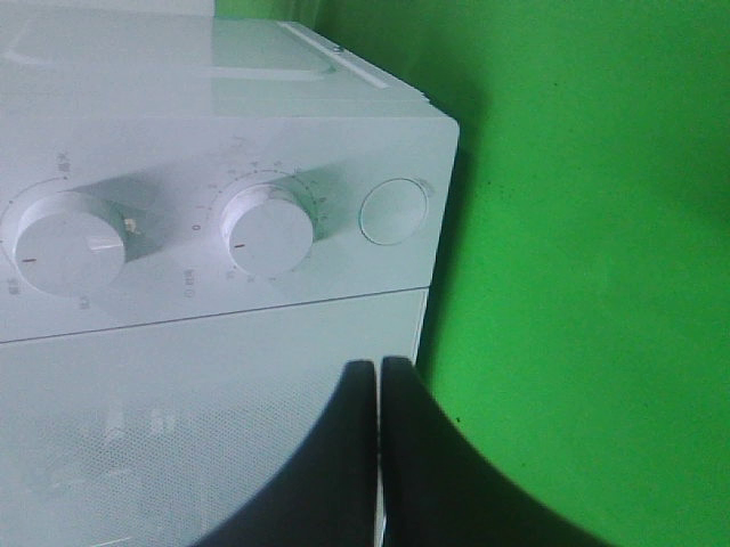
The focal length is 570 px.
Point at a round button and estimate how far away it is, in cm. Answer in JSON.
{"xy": [395, 212], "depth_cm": 26.7}
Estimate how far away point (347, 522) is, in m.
0.064
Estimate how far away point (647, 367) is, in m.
0.189
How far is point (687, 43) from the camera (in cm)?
17.6
